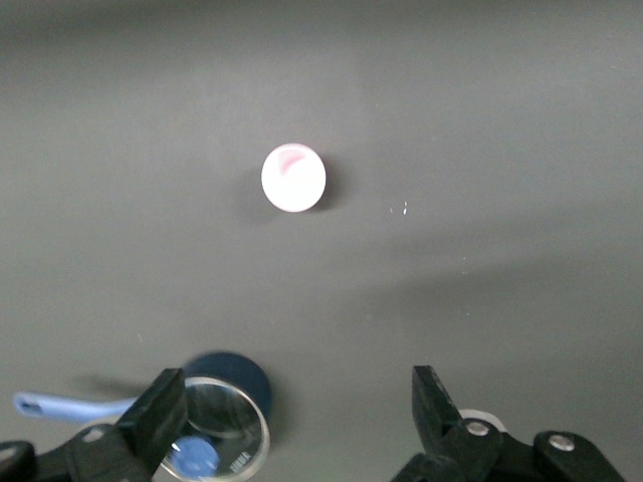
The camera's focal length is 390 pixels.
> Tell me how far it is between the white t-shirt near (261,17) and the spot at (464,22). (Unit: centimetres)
No white t-shirt in view
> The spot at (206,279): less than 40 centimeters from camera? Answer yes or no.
No
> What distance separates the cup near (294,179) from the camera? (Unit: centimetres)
48.9 centimeters
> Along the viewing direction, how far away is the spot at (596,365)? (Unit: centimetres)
59.3 centimeters
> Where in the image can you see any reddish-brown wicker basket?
Not in view
